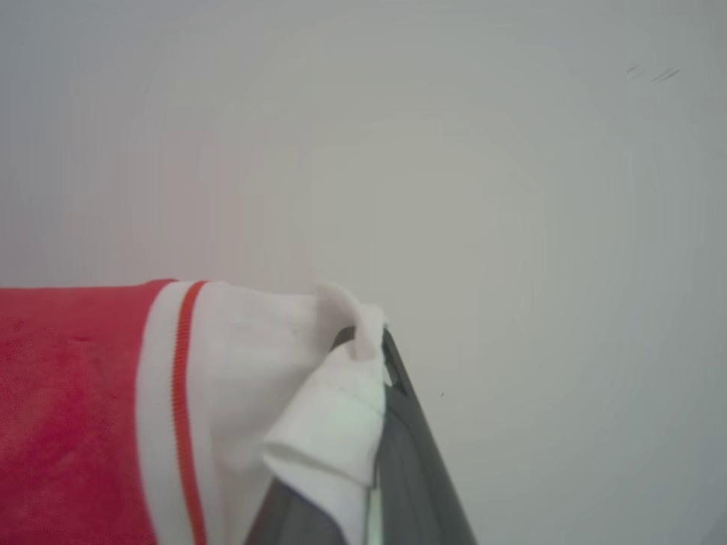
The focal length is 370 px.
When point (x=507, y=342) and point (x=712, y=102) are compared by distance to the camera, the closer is point (x=507, y=342).
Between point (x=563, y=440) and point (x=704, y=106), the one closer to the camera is point (x=563, y=440).
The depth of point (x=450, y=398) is 9.5 inches.
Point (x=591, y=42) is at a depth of 11.8 inches.
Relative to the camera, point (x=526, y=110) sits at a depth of 11.9 inches.
